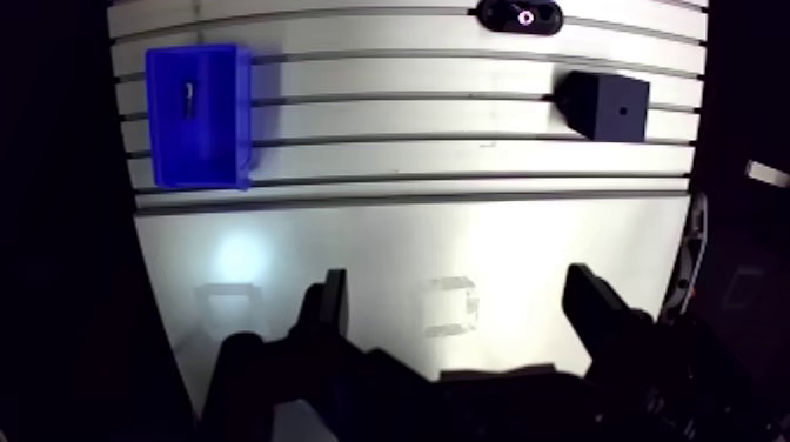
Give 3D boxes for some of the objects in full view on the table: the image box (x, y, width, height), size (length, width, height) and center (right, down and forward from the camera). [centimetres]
- black box: [555, 71, 95, 71], [9.6, 7.5, 7.3], [24.8, -14.1, 49.1] cm
- blue plastic bin: [146, 45, 106, 144], [16.2, 11.0, 7.8], [-20.8, -11.4, 45.6] cm

